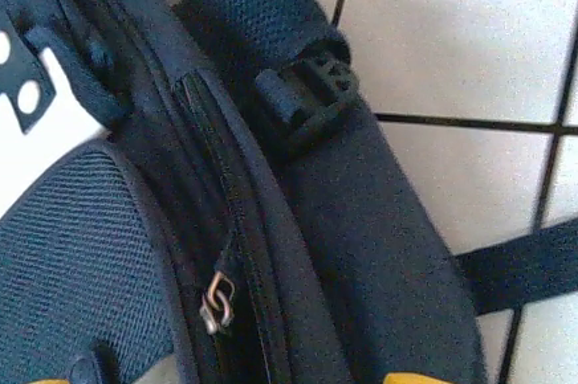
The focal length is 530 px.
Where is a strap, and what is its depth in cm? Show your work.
Position in the image: (558, 258)
Endpoints: (547, 228), (568, 293)
Apparent span = sqrt((568 - 547)^2 + (293 - 228)^2) = 68 px
Actual span ≈ 2.3 cm
Distance = focal length * actual span / apparent span = 530 * 2.3 / 68 = 17.9 cm
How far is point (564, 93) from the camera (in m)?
0.190
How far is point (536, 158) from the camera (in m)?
0.191
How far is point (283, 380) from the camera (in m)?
0.129
